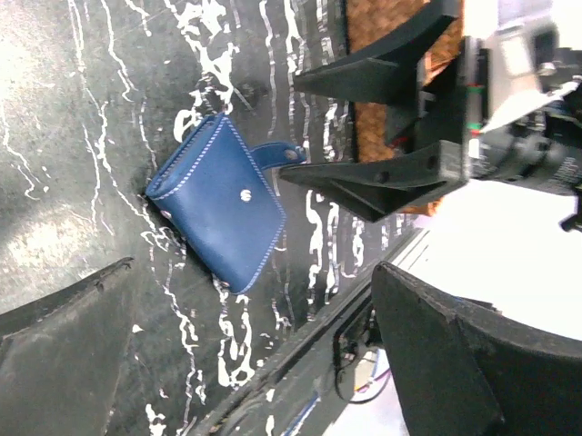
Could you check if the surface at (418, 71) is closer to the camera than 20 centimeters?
no
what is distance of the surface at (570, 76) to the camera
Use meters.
Somewhere near 0.189 meters.
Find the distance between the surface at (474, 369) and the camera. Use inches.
The surface at (474, 369) sits about 3.2 inches away.
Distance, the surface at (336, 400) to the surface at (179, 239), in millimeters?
I'd say 336 millimeters.
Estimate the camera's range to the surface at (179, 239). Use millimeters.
Its depth is about 242 millimeters.
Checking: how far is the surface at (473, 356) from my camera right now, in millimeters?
Roughly 83 millimeters.
